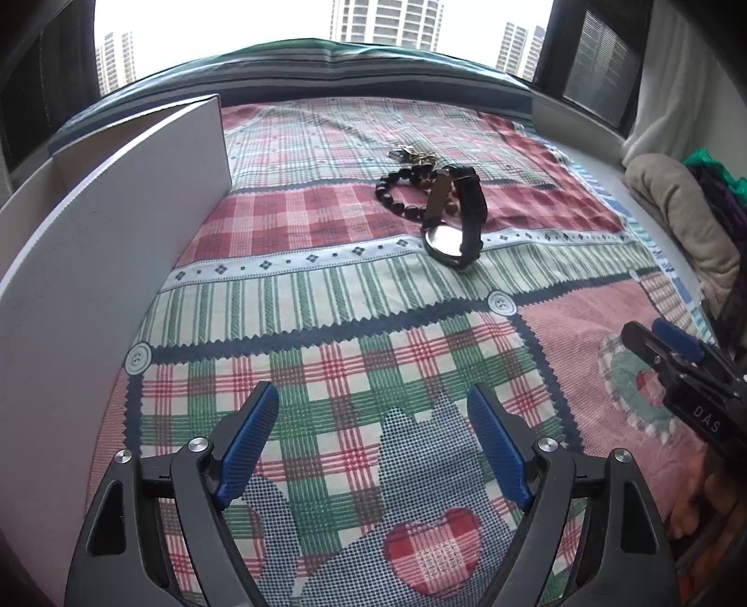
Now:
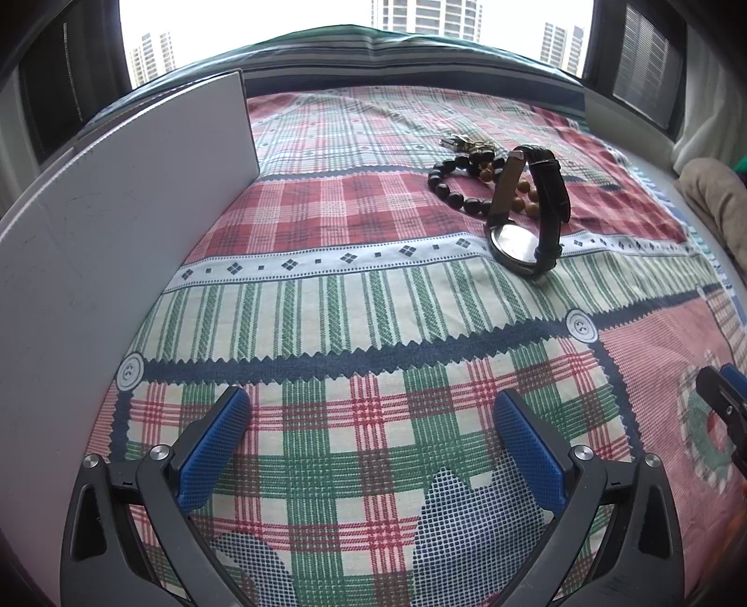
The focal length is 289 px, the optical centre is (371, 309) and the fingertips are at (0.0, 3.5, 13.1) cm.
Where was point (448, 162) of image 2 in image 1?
[393, 174]
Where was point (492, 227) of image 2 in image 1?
[426, 229]
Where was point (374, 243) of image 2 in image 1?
[332, 246]
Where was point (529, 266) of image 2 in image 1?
[456, 259]
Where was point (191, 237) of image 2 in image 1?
[180, 244]
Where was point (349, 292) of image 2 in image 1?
[314, 284]
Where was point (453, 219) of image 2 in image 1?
[395, 224]
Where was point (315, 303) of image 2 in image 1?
[289, 293]
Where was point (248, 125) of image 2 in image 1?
[223, 144]
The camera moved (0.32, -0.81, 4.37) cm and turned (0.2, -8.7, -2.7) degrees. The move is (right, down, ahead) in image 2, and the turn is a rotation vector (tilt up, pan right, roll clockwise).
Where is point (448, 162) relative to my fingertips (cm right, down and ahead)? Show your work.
Same point in image 1: (393, 174)
Lens distortion: too large to triangulate
Estimated depth ≈ 21.1 cm
Right of the camera ≈ 6.4 cm
Down from the camera ≈ -12.1 cm
Offset = (right, down, depth) - fingertips = (6.4, -12.1, 21.1) - (0.0, 3.5, 13.1) = (6.4, -15.6, 8.0) cm
Between the fingers? no
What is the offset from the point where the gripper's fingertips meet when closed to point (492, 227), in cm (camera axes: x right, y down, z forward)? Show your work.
Same point in image 1: (426, 229)
Lens distortion: too large to triangulate
Estimated depth ≈ 16.4 cm
Right of the camera ≈ 7.6 cm
Down from the camera ≈ -5.1 cm
Offset = (right, down, depth) - fingertips = (7.6, -5.1, 16.4) - (0.0, 3.5, 13.1) = (7.6, -8.6, 3.3) cm
Between the fingers? no
